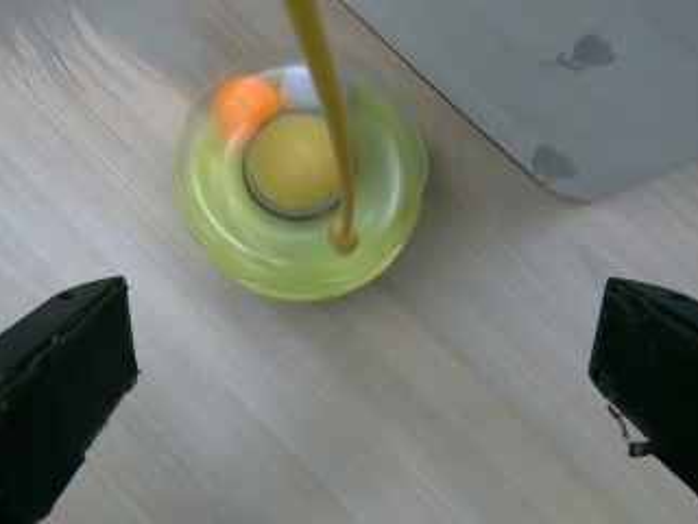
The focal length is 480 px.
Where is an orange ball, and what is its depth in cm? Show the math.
Position in the image: (247, 101)
Edges: (217, 127), (267, 83)
Apparent span = √((267 − 217)² + (127 − 83)²) = 67 px
Actual span ≈ 2.3 cm
Depth = focal length × actual span / apparent span = 480 × 2.3 / 67 = 16.5 cm
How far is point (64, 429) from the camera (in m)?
0.068
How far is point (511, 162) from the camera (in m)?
0.211
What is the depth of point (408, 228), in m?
0.164
